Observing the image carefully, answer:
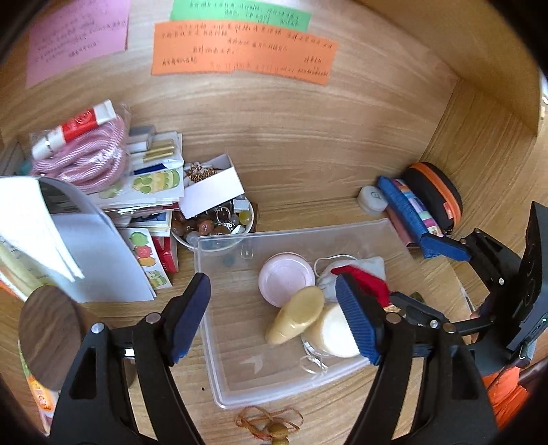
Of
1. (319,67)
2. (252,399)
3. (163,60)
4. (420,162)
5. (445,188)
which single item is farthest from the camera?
(420,162)

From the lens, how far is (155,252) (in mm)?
178

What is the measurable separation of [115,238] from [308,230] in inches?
7.72

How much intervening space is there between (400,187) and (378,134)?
0.393 feet

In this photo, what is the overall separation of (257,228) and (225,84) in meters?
0.21

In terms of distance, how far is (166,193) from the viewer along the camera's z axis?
155 millimetres

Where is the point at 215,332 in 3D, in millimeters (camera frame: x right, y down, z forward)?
(-66, 125, 207)

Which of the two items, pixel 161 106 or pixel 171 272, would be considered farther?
pixel 171 272

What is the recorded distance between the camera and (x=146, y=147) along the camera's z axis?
0.17m

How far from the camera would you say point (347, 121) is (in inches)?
11.00

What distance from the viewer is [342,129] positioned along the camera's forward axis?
0.29 meters

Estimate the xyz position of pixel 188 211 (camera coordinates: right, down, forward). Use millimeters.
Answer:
(-92, -11, 214)

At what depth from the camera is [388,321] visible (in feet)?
0.23

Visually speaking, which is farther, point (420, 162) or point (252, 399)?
point (420, 162)

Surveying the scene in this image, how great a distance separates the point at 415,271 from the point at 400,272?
4.2 cm

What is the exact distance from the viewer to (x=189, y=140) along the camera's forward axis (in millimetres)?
227

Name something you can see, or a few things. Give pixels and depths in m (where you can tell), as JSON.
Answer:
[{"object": "clear plastic bin", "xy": [219, 369]}, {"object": "round cream jar", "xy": [334, 331], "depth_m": 0.161}, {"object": "cream bottle", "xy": [296, 316], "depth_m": 0.136}, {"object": "tassel charm", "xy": [271, 424]}, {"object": "red-white tube", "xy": [78, 126]}, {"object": "red velvet pouch", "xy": [362, 278]}]

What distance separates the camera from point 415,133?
334 mm
